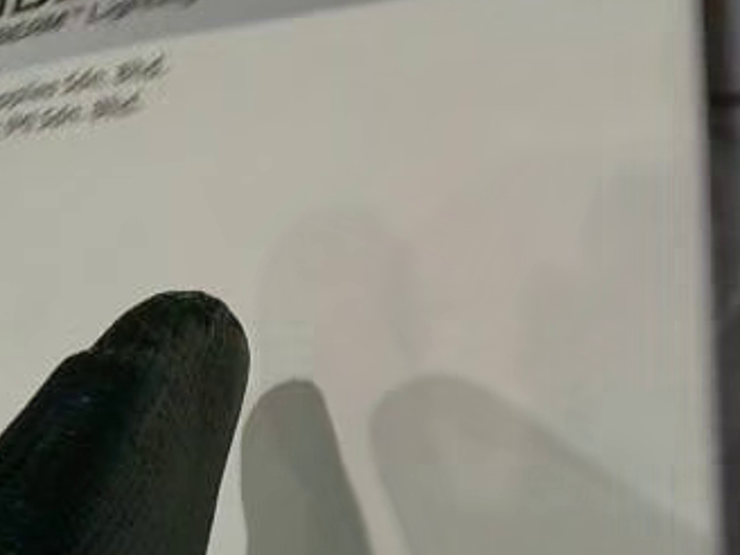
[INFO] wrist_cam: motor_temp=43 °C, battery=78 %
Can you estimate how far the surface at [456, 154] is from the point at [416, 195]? Roughly 0.9 centimetres.
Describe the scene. A dark, rounded gripper finger reaches in from the lower left over a pale, flat surface. Soft grey shadows fall across the surface, and some blurry print runs along its top left. A darker area shows along the right edge.
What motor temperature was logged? 43 °C
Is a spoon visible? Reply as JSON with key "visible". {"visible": false}
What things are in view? Dark gripper finger, pale printed surface, shadows
